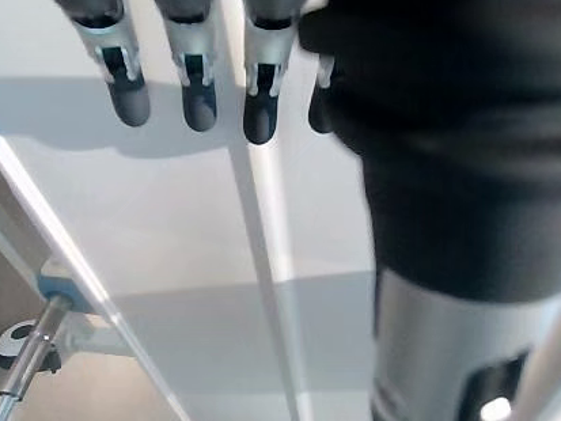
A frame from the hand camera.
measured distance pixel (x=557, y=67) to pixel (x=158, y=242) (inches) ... 8
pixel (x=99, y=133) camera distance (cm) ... 19
